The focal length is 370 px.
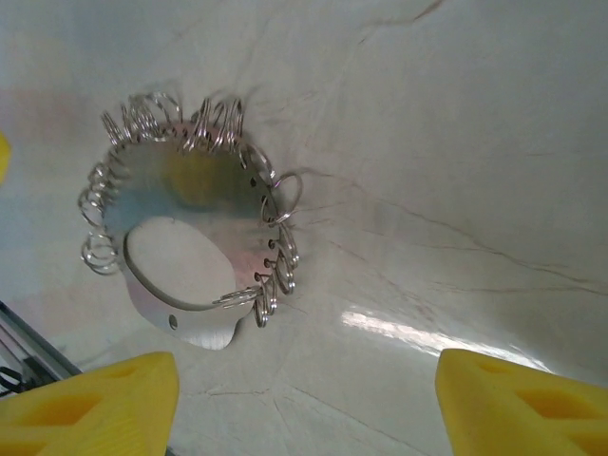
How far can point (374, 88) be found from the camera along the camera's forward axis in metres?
0.119

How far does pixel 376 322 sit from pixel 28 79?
1.212 feet

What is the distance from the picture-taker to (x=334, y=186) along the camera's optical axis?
13.5cm

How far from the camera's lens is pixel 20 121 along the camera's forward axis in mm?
357

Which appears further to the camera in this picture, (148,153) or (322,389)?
(148,153)

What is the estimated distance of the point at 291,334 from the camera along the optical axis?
161 millimetres

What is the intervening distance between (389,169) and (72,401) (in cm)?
10.2

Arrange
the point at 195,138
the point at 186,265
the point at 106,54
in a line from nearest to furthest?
the point at 195,138 < the point at 186,265 < the point at 106,54

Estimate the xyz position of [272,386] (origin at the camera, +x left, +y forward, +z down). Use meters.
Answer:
(0.013, 0.172, 0.073)

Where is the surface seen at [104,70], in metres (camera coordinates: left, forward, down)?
(0.122, 0.233, -0.100)

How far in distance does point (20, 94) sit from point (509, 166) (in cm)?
41.7

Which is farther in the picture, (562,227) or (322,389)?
(322,389)

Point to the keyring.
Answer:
(190, 190)

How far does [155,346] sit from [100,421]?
0.192m

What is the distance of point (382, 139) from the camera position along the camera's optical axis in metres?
0.120

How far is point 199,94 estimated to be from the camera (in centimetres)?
17.6

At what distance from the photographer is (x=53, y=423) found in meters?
0.072

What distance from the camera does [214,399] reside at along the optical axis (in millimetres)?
203
